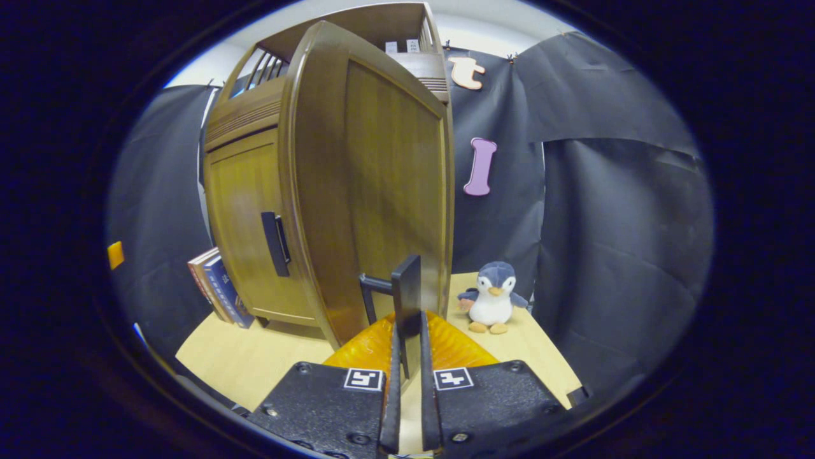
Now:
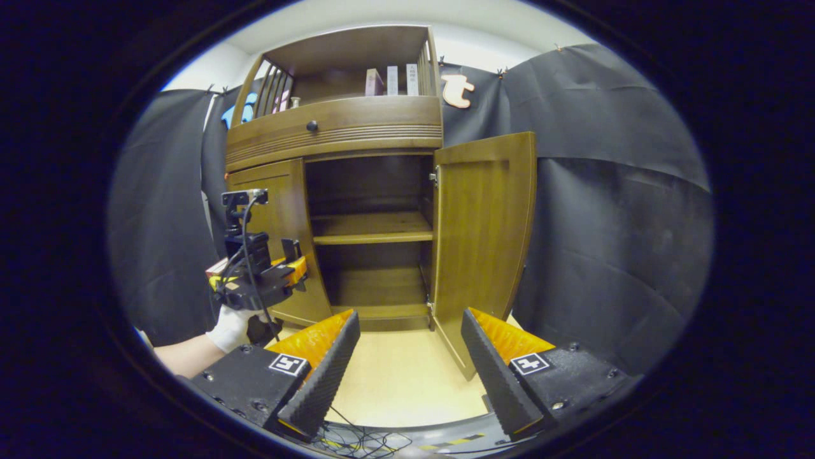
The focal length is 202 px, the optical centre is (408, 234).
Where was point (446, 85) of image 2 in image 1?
[454, 67]
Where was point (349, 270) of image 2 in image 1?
hidden
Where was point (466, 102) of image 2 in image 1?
[477, 83]
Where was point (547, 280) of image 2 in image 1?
[575, 280]
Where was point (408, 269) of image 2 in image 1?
hidden
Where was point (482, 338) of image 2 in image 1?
on the gripper
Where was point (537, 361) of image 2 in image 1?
on the gripper
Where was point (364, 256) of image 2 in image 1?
hidden
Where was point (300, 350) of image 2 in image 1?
on the gripper
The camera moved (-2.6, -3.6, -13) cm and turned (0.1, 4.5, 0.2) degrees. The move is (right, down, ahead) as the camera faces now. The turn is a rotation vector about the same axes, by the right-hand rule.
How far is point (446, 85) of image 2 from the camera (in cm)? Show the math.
Match in image 1: (454, 67)
Lens distortion: too large to triangulate
Depth: about 79.5 cm
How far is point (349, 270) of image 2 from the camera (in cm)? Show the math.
Match in image 1: hidden, so can't triangulate
Depth: about 81.9 cm
